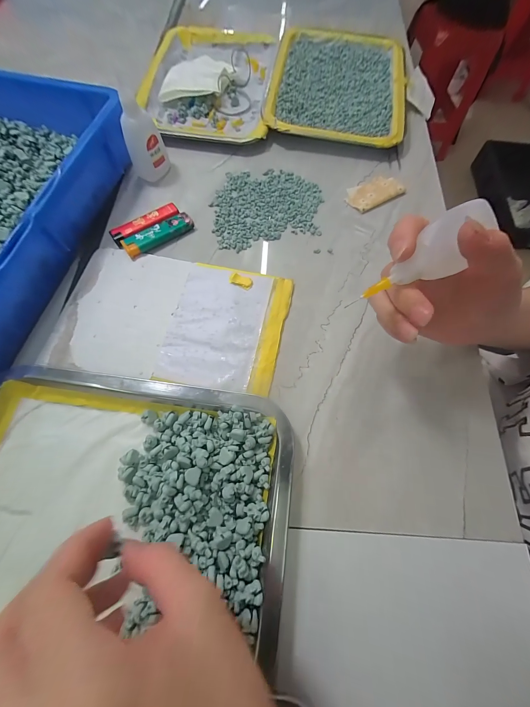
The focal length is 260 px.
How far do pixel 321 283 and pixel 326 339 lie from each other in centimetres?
6.5

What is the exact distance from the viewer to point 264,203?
0.318m

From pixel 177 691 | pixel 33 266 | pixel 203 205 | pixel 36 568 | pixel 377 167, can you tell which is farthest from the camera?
pixel 377 167

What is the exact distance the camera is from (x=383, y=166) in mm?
348

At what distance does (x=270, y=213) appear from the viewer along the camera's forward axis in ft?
1.029

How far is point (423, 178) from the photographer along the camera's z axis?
34.3 centimetres

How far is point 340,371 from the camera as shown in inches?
9.82

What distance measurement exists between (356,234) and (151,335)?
0.837ft

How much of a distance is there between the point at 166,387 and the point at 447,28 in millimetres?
1971

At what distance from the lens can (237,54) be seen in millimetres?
403

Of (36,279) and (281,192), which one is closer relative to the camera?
(36,279)

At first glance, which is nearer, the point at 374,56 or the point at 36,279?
the point at 36,279

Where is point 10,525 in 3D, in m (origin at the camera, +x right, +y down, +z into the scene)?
(-0.192, 0.130, 0.199)

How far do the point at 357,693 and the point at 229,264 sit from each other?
372 mm

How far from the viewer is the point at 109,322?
0.854 feet

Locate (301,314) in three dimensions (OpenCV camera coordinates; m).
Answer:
(0.037, -0.039, 0.268)

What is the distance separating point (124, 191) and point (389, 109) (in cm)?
37.9

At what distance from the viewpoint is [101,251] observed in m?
0.291

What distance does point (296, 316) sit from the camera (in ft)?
0.874

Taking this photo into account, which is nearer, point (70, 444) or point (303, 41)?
point (70, 444)

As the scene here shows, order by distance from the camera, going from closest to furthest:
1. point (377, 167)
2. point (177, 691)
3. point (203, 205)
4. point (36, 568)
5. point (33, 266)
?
point (177, 691), point (36, 568), point (33, 266), point (203, 205), point (377, 167)

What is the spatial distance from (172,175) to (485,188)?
2015 mm

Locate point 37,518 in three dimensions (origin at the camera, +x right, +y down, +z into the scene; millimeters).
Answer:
(-172, 125, 199)
